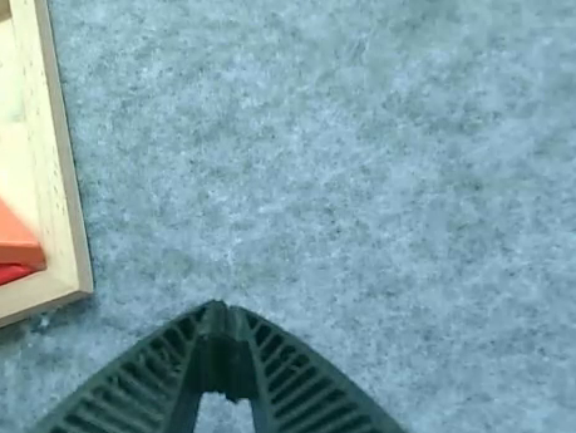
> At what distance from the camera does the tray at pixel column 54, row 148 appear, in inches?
6.7 in
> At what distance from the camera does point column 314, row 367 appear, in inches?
4.0 in
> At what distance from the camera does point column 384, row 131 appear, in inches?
6.2 in
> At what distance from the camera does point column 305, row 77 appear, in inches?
6.6 in
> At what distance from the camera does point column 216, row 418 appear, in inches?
5.8 in
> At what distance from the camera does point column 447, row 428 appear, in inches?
5.3 in
